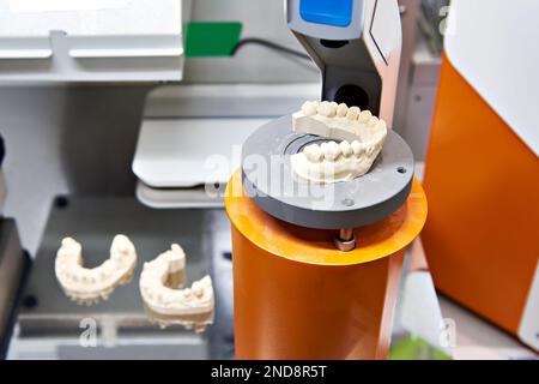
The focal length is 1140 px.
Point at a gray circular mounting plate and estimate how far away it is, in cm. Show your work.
Position in the image: (322, 197)
Edges: (242, 169), (409, 193)
Apparent size = sqrt((409 - 242)**2 + (193 - 169)**2) = 169 px
Actual size ~ 11.0 cm
Distance from the camera = focal length * actual size / apparent size = 1140 * 11.0 / 169 = 74.2 cm
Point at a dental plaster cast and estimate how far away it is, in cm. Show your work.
Position in the image: (335, 154)
Edges: (291, 156), (386, 130)
Apparent size = sqrt((386 - 291)**2 + (156 - 130)**2) = 98 px
Actual size ~ 6.5 cm
Distance from the camera = focal length * actual size / apparent size = 1140 * 6.5 / 98 = 75.6 cm
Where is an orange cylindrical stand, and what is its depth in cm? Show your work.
Position in the image: (314, 282)
Edges: (235, 289), (398, 275)
Apparent size = sqrt((398 - 235)**2 + (289 - 275)**2) = 164 px
Actual size ~ 11.0 cm
Distance from the camera = focal length * actual size / apparent size = 1140 * 11.0 / 164 = 76.5 cm
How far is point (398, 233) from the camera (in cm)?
76.5
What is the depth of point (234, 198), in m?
0.79
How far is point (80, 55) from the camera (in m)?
0.87
